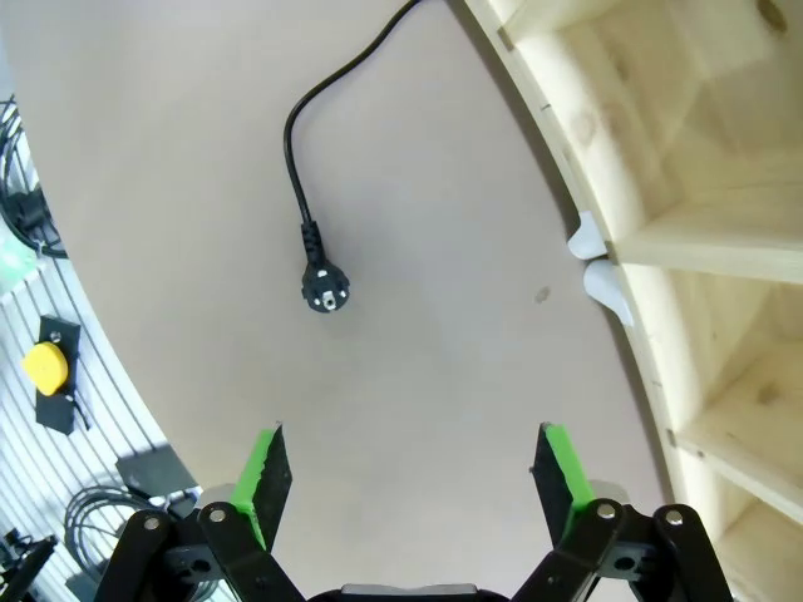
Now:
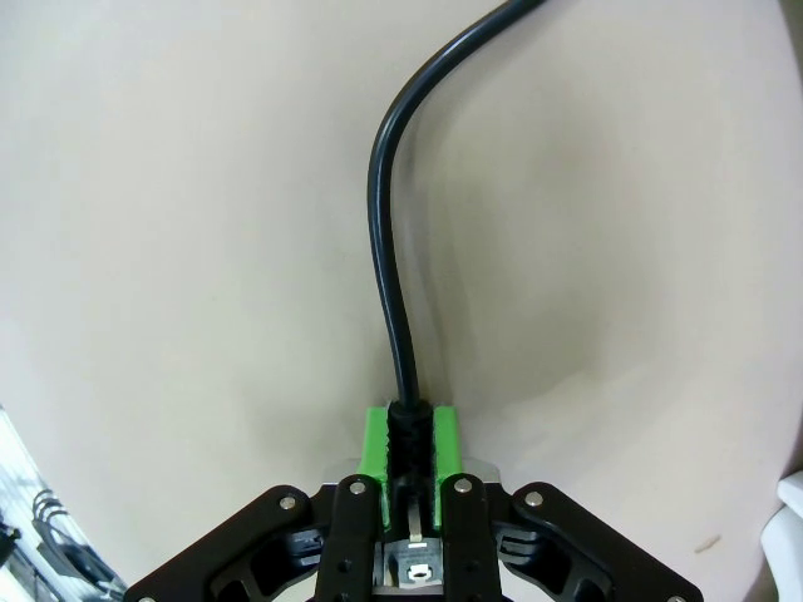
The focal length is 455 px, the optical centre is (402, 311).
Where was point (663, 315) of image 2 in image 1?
[435, 159]
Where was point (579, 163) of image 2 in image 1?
[380, 111]
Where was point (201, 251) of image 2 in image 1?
[241, 174]
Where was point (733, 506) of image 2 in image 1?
[540, 261]
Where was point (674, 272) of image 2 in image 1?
[433, 141]
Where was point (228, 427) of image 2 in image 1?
[256, 259]
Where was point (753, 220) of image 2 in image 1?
[465, 112]
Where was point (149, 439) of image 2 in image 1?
[210, 286]
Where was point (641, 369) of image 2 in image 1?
[435, 184]
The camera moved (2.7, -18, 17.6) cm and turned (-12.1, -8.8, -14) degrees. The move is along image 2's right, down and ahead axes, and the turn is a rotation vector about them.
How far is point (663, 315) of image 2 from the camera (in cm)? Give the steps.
In image 1: (435, 159)
Lens distortion: too large to triangulate
Estimated depth ≈ 13.9 cm
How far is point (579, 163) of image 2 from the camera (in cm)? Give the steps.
In image 1: (380, 111)
Lens distortion: too large to triangulate
Estimated depth ≈ 12.4 cm
